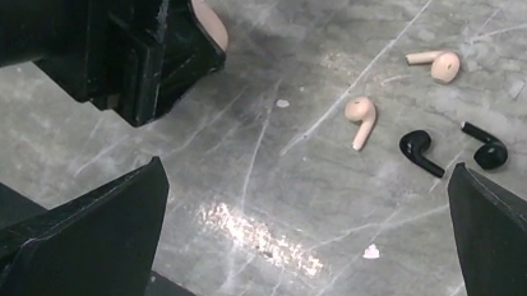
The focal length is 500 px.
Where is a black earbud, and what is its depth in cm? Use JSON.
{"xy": [490, 156], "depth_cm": 27.6}
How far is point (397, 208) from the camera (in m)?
0.29
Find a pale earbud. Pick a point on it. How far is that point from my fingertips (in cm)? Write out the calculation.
Where the fingertips would meet: pixel (305, 178), depth ≈ 14.9 cm
Pale earbud: pixel (360, 111), depth ≈ 29.6 cm
Ahead = object depth - fingertip depth = 29.6 - 14.9 = 14.7 cm
Right of the fingertips ≈ 2.7 cm
Down from the fingertips ≈ -2.1 cm
Total distance = √(ahead² + right² + down²) = √(14.7² + 2.7² + (-2.1)²) = 15.1 cm
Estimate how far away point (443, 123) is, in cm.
29.4
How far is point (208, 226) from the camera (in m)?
0.32
